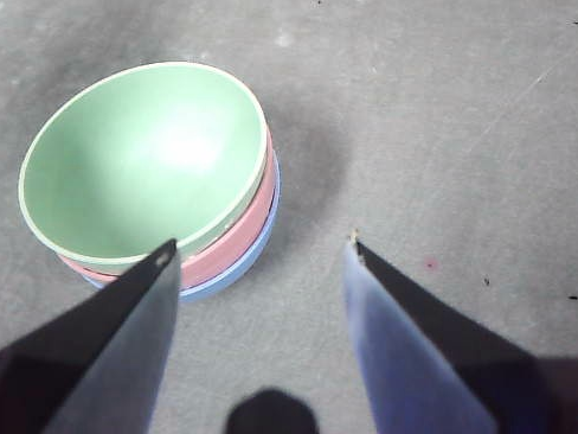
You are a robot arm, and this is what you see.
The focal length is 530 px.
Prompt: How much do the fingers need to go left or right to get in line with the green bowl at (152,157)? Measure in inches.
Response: left by 3.2 inches

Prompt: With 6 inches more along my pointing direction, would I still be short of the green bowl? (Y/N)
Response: Y

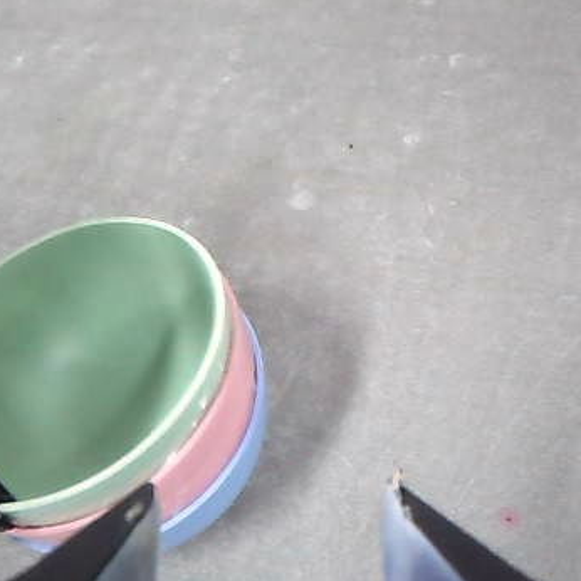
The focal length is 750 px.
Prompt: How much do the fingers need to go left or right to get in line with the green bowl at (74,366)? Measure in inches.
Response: left by 3.8 inches

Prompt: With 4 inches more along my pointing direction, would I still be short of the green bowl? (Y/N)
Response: Y

